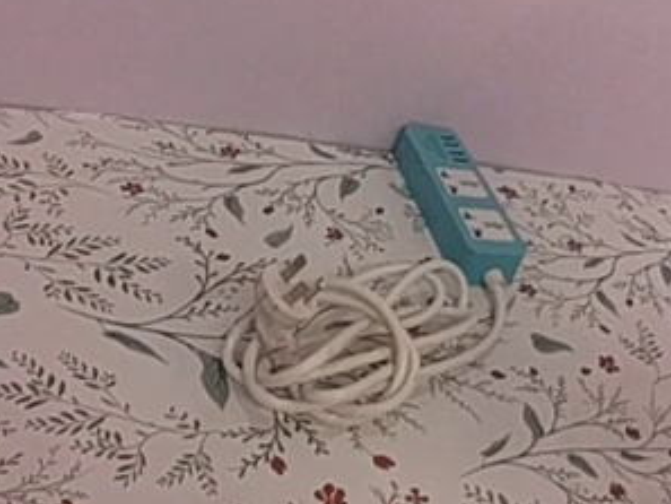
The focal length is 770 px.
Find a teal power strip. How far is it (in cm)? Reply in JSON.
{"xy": [473, 233], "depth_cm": 53.3}
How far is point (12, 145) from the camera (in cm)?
50.1
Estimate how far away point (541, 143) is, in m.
0.681
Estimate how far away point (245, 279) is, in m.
0.472
